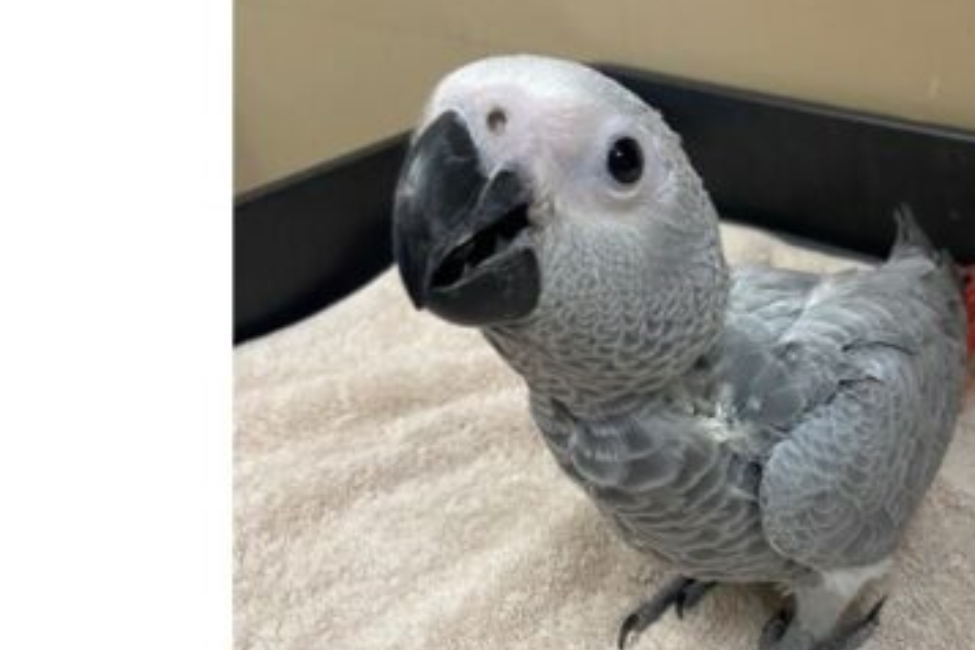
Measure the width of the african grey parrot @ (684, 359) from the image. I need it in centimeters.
9.6
